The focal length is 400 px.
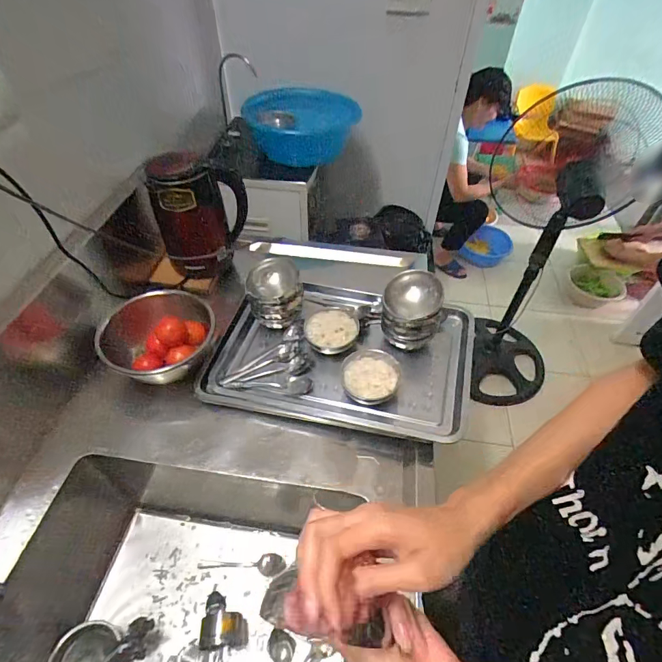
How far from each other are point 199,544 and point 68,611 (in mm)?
252

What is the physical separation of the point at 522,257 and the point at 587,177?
142.1 cm

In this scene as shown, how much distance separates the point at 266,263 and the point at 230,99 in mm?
756

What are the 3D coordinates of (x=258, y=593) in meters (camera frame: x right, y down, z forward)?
(-0.144, 0.521, 0.796)

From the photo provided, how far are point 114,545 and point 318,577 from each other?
29.91 inches

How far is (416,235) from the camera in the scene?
4.766 ft

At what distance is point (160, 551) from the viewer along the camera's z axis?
84.4cm

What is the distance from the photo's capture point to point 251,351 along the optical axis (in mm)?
833

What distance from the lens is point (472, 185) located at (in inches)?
90.99

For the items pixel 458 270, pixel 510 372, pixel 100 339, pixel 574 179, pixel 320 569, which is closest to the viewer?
pixel 320 569

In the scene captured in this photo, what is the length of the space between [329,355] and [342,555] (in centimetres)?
52.3

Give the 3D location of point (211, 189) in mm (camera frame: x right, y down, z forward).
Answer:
(-264, -312, 883)

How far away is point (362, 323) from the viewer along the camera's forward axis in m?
0.854

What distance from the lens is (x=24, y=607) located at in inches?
28.69

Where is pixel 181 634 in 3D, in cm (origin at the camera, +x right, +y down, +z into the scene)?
(-28.2, 57.0, 75.3)

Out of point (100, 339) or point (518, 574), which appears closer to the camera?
point (518, 574)

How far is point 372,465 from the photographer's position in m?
0.697

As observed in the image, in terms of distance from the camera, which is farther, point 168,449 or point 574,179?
point 574,179

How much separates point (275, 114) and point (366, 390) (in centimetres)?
91.8

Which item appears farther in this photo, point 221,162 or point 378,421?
point 221,162

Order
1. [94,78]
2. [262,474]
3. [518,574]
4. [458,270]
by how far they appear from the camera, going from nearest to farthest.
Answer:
1. [518,574]
2. [262,474]
3. [94,78]
4. [458,270]

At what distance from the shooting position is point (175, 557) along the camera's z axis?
835 millimetres

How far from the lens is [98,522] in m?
0.819
